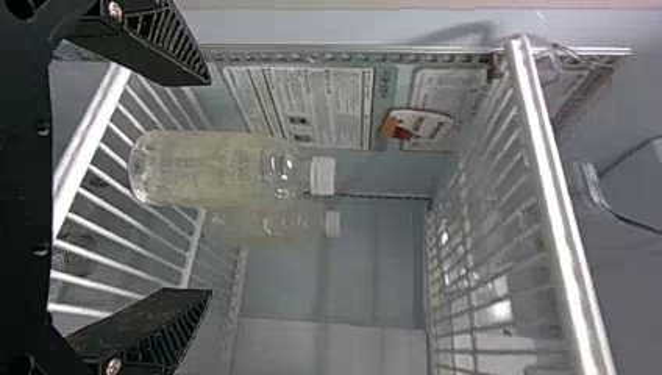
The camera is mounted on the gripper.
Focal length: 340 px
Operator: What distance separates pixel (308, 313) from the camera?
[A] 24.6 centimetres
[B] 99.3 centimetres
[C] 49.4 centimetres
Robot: [C] 49.4 centimetres
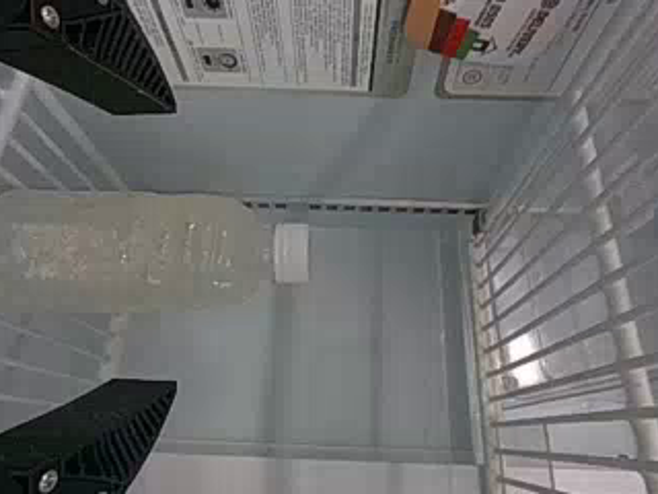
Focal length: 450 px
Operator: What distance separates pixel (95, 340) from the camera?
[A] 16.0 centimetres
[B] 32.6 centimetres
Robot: [B] 32.6 centimetres
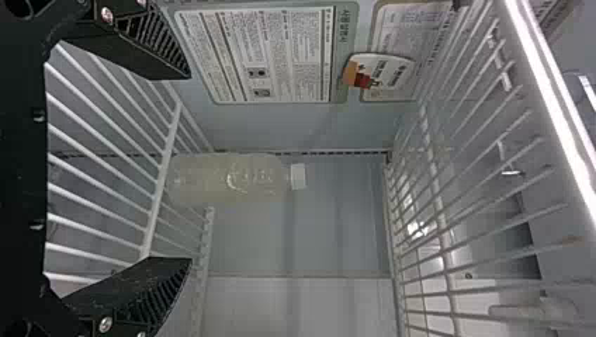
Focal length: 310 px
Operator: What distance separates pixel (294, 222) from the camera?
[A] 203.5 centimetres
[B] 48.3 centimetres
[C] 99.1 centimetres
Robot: [B] 48.3 centimetres
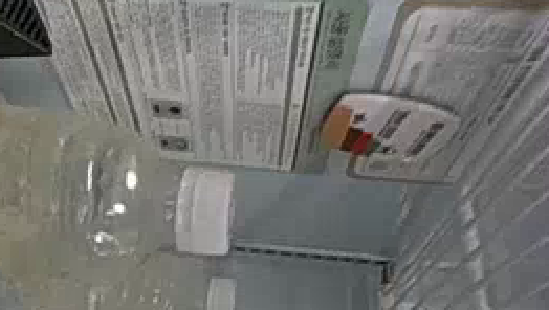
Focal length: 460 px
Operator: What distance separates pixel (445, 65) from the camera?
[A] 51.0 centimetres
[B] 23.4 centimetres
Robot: [B] 23.4 centimetres
